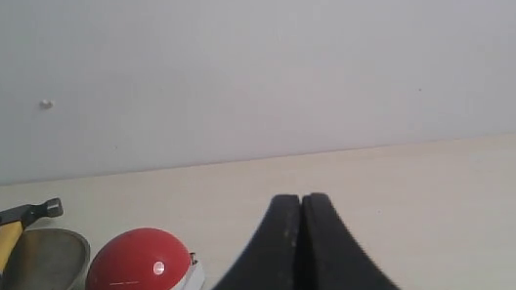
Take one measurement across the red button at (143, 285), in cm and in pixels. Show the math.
Real size ≈ 9.7 cm
Edges: (85, 285), (201, 285)
Size in pixels = 201 − 85 = 116 px
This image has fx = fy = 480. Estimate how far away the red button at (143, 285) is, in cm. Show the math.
Depth = focal length × real size / size in pixels = 480 × 9.7 / 116 = 40.1 cm
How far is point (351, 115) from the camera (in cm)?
67.7
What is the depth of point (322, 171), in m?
0.638
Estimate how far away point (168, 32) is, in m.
0.646
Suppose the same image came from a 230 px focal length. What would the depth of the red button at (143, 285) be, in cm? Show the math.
Depth = focal length × real size / size in pixels = 230 × 9.7 / 116 = 19.2 cm
